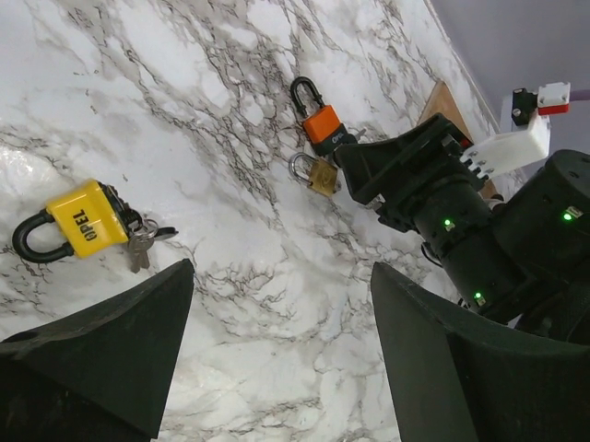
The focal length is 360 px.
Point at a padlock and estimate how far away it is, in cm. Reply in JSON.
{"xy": [323, 180], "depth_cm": 40.8}
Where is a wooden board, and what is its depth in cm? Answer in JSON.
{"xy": [441, 101], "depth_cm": 57.3}
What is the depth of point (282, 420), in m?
0.403
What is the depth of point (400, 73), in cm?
51.7
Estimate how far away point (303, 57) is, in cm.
39.7
